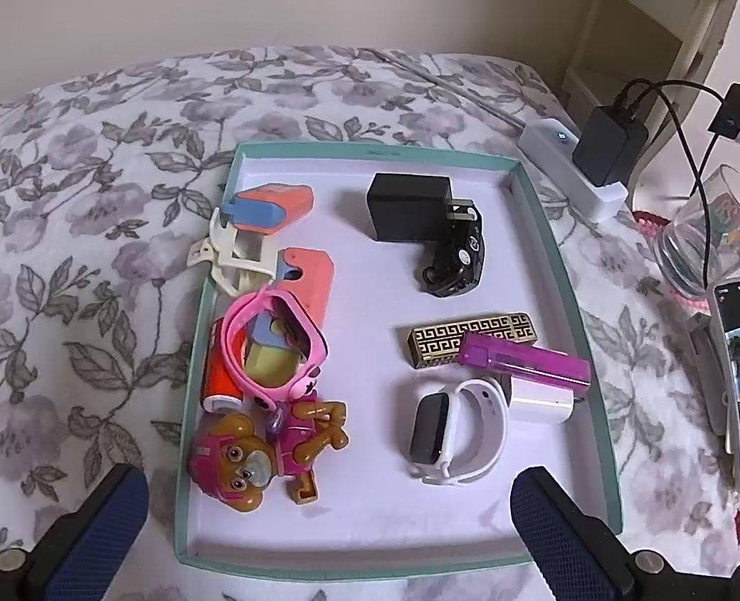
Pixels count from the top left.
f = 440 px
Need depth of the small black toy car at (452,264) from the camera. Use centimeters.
The camera is 26.3 centimetres from the small black toy car at (452,264).

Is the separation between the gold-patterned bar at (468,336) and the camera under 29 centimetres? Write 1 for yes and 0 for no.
1

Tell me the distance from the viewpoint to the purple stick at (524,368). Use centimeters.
Roughly 22.3 centimetres from the viewpoint.

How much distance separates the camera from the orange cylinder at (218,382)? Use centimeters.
About 20.9 centimetres from the camera.

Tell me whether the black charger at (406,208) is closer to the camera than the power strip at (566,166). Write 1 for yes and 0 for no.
1

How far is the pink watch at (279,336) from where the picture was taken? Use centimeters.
Estimated at 23.6 centimetres.

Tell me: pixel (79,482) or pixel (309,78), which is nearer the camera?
The nearer one is pixel (79,482).

